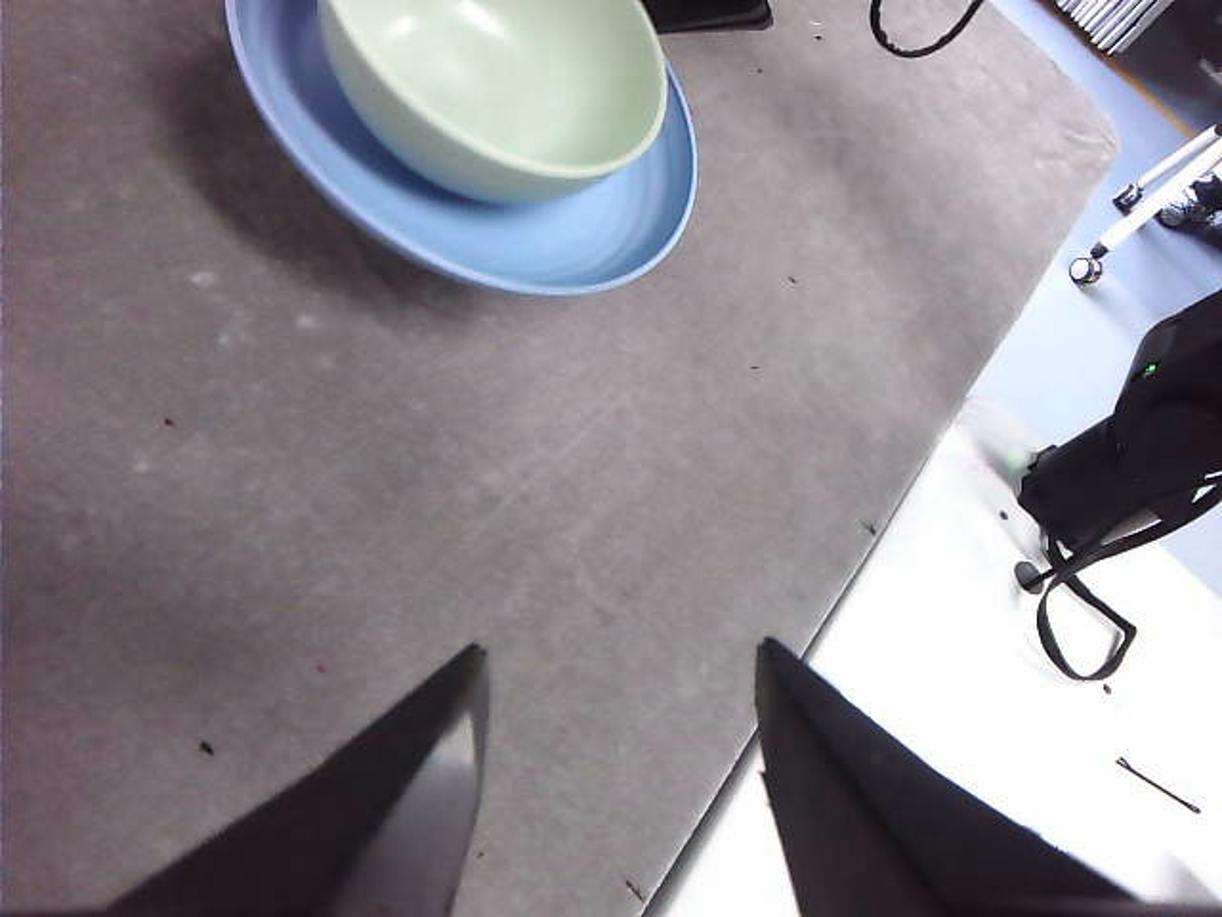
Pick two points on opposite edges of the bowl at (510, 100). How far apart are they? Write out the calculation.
Physical size: about 13.9 cm
Opposite edges: (350, 101), (665, 101)
Size in pixels = 665 - 350 = 315 px
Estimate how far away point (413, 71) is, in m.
0.427
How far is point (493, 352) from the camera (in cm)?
40.5
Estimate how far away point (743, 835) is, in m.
0.350
